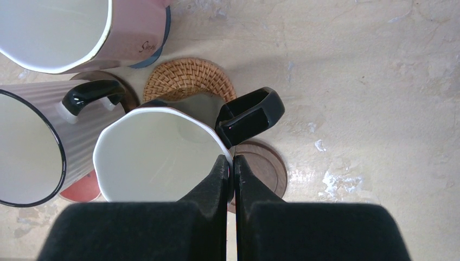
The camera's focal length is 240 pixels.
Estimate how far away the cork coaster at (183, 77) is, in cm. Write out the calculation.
True size ≈ 8.3 cm
Edges: (147, 80), (229, 80)
Size in pixels = 229 - 147 = 82 px
Distance = focal length × true size / size in pixels = 240 × 8.3 / 82 = 24.3 cm
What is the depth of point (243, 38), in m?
0.222
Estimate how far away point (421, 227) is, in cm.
26.5
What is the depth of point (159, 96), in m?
0.232
